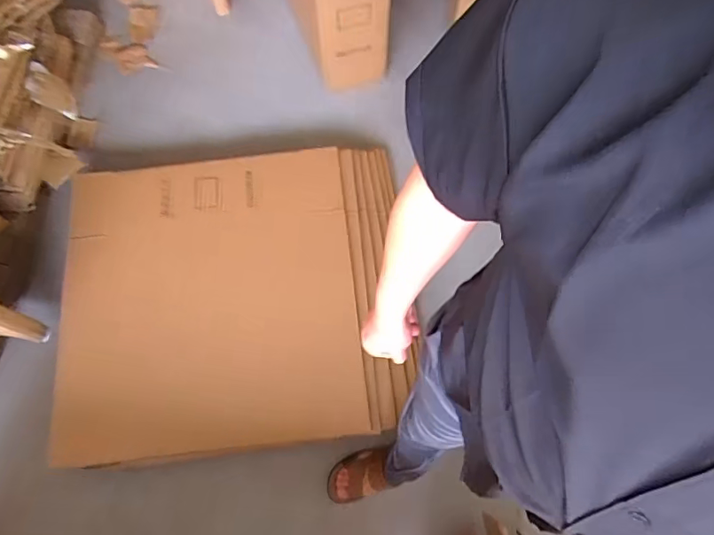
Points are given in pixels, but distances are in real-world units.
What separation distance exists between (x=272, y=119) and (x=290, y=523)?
1283mm

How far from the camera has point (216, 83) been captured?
5.499 feet

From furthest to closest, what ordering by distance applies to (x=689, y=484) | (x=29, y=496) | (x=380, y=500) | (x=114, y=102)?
1. (x=114, y=102)
2. (x=29, y=496)
3. (x=380, y=500)
4. (x=689, y=484)

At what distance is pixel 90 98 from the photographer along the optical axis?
1602 millimetres

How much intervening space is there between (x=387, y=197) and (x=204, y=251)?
0.571m

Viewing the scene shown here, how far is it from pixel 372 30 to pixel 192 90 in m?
0.663

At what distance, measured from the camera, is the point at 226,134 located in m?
1.788

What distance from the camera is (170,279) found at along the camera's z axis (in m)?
1.465

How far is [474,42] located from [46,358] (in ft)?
5.183

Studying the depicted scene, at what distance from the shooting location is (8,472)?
53.88 inches

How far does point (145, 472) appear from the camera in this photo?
1.260 metres

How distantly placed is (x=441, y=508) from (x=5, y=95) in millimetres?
1494

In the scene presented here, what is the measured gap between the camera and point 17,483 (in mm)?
1369

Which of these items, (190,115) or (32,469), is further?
(190,115)

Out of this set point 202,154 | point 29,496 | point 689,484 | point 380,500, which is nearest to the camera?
point 689,484

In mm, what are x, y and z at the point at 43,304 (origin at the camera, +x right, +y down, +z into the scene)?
(-932, 109, 1472)

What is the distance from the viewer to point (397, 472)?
1.192 metres

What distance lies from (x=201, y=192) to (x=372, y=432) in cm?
85.3

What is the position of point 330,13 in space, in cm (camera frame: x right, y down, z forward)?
(-7.5, -72.4, 140.5)

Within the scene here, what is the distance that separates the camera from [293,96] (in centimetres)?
167.8

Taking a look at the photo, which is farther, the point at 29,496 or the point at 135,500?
the point at 29,496

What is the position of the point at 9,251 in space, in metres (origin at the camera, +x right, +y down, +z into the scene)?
(-1.008, -0.046, 1.435)
